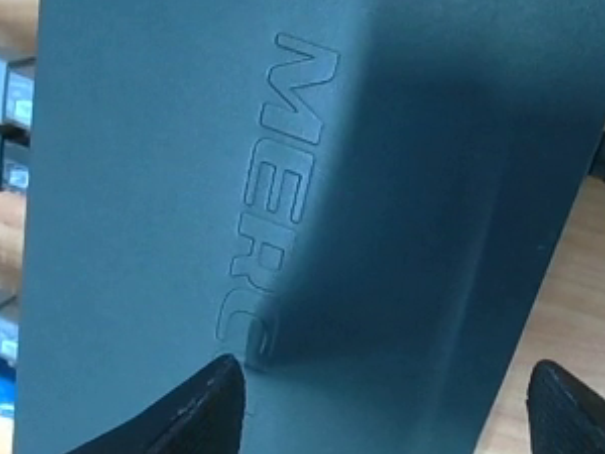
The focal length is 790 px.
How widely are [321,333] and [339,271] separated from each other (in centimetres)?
1.4

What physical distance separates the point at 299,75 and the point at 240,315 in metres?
0.047

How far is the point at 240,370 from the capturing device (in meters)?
0.155

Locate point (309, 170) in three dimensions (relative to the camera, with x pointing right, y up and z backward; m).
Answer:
(0.002, 0.010, -0.136)

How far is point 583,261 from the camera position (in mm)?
148

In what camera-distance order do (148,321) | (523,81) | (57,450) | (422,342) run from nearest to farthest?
1. (523,81)
2. (422,342)
3. (148,321)
4. (57,450)

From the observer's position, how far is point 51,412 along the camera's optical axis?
178mm

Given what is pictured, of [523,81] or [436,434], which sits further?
[436,434]

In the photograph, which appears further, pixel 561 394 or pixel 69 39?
pixel 69 39

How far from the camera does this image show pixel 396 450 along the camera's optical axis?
0.149 metres

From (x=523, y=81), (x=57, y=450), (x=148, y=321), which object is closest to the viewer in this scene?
(x=523, y=81)

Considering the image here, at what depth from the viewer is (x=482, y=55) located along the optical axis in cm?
12.0

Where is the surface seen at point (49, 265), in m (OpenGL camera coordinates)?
(-0.050, -0.008, -0.164)

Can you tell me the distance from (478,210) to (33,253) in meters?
0.091

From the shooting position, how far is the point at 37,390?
17.7 cm

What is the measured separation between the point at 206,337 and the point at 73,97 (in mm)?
51

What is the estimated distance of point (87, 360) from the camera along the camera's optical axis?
0.554 feet

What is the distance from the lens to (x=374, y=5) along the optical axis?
0.124m

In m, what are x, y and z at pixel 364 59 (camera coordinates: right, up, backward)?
(0.010, 0.026, -0.127)

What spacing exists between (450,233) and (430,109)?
21mm

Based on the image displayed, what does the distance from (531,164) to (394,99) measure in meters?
0.024

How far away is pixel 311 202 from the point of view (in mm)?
138

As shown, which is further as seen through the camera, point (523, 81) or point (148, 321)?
point (148, 321)
